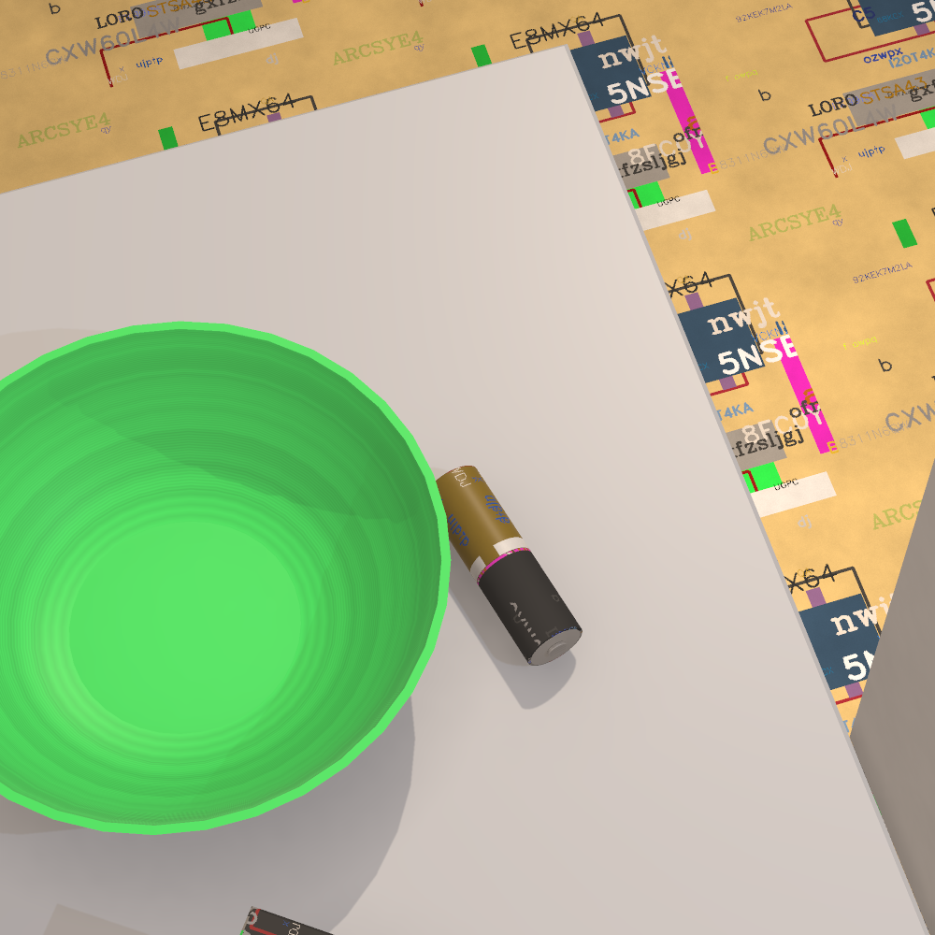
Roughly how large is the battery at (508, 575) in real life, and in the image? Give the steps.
Actual size ≈ 7.3 cm
Edge pixels: (443, 475), (560, 655)
Size in pixels = √((560 − 443)² + (655 − 475)²) = 215 px
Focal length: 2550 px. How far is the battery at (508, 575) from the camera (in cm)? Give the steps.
Depth = focal length × actual size ÷ size in pixels = 2550 × 7.3 ÷ 215 = 86.6 cm
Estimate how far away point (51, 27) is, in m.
2.114
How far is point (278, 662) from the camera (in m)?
0.848
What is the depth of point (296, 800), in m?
0.830
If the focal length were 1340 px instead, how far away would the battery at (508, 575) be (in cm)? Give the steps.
Depth = focal length × actual size ÷ size in pixels = 1340 × 7.3 ÷ 215 = 45.5 cm
